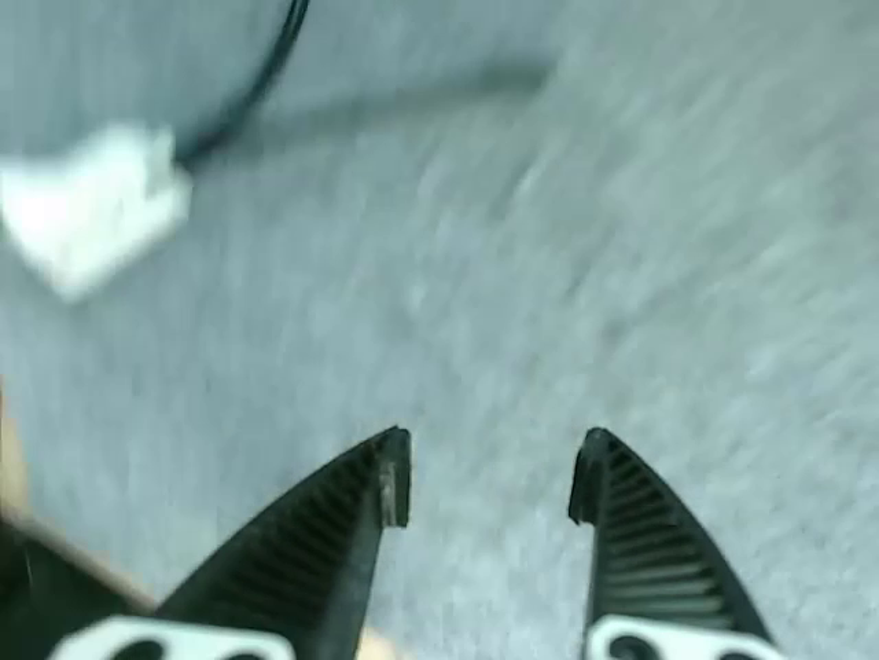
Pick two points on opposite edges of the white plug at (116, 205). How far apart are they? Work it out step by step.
Physical size ≈ 6.5 cm
Opposite edges: (11, 237), (191, 184)
Size in the image = sqrt((191 - 11)^2 + (237 - 184)^2) = 188 px
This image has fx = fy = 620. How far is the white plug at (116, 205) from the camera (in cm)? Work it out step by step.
Distance = focal length * physical size / size in the image = 620 * 6.5 / 188 = 21.4 cm
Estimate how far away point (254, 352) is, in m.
0.221
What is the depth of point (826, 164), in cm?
20.0
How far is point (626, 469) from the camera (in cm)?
11.2
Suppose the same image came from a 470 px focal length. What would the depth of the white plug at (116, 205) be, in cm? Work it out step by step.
Distance = focal length * physical size / size in the image = 470 * 6.5 / 188 = 16.2 cm
